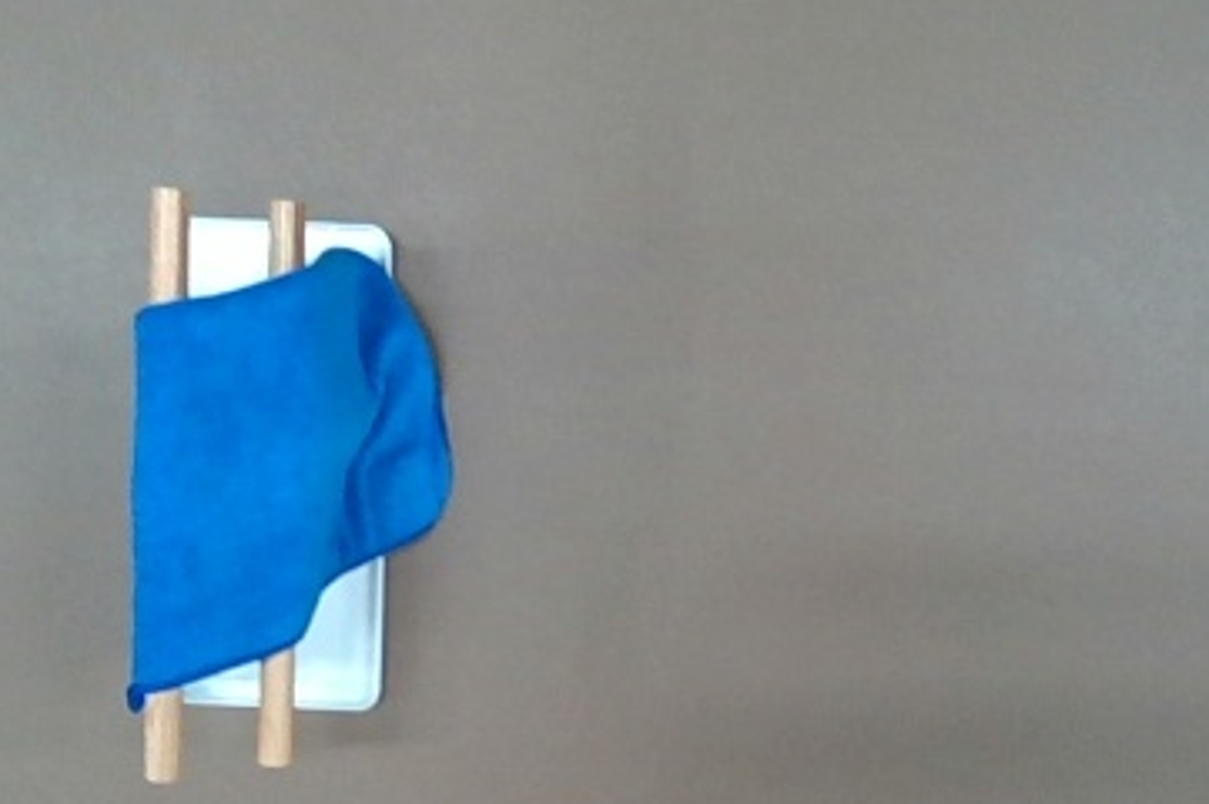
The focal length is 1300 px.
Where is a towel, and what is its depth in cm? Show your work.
Pixel: (293, 460)
Edge pixels: (288, 643), (294, 272)
Size in the image = sqrt((294 - 288)^2 + (643 - 272)^2) = 371 px
Actual size ≈ 15.6 cm
Distance from the camera = focal length * actual size / size in the image = 1300 * 15.6 / 371 = 54.7 cm
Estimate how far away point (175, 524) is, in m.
0.524
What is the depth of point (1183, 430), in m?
0.649
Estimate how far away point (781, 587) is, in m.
0.655
